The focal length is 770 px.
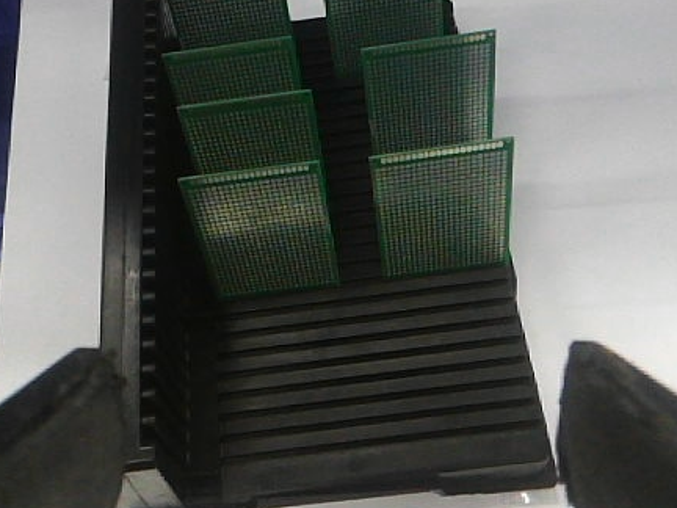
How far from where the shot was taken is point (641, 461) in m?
0.090

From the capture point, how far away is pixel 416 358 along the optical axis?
0.353 m

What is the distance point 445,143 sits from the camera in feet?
1.236

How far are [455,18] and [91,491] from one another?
0.426 meters

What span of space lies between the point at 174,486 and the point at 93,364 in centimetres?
22.8

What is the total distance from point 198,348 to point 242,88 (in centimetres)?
12.3

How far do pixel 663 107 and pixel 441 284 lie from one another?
0.195 metres

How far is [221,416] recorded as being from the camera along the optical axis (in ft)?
1.148

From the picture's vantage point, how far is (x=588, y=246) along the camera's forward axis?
0.418m

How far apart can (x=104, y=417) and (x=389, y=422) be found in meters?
0.248

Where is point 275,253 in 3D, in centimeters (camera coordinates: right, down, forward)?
(-2.9, 0.0, 35.1)

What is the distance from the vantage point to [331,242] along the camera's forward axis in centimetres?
34.8

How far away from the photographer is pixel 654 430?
0.285 feet

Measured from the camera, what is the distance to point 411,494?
36.5 centimetres

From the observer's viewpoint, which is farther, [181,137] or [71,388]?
[181,137]

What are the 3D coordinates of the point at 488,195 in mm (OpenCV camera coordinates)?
(65, -25, 333)

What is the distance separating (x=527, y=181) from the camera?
432 mm

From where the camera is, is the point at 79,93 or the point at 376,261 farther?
the point at 79,93

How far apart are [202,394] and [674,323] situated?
0.788ft

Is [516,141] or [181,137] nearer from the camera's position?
[181,137]

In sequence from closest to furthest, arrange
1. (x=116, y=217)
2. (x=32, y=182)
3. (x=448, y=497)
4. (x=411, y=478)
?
1. (x=116, y=217)
2. (x=411, y=478)
3. (x=448, y=497)
4. (x=32, y=182)

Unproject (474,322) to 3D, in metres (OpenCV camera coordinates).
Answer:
(0.063, 0.032, 0.362)

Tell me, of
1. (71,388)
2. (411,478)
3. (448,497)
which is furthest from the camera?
(448,497)
